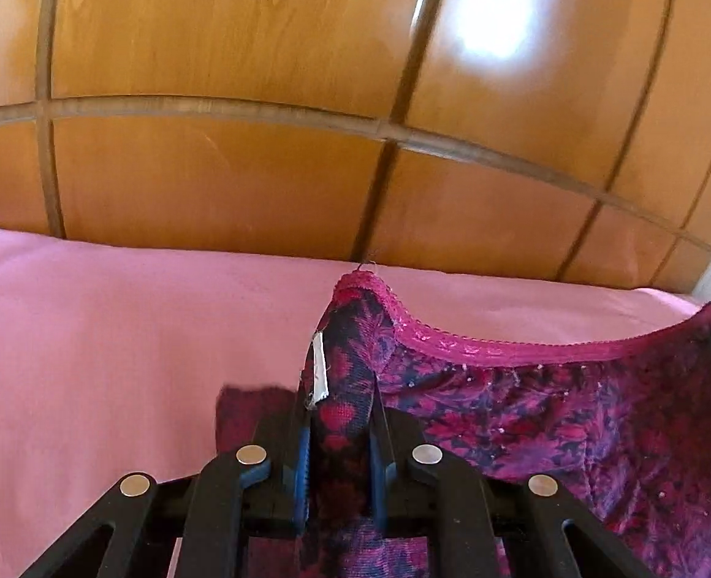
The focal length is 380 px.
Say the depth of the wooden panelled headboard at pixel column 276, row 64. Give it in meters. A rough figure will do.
Roughly 0.29 m from the viewpoint.
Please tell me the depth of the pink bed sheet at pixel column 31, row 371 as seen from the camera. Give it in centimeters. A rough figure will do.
The camera is 19 cm from the pink bed sheet at pixel column 31, row 371.
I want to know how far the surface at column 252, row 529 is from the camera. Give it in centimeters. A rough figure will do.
It's about 6 cm away.
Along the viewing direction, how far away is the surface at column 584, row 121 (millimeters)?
Somewhere near 395 mm.
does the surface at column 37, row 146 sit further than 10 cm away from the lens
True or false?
True.
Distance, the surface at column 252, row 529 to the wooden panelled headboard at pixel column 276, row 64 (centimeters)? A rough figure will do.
34 cm
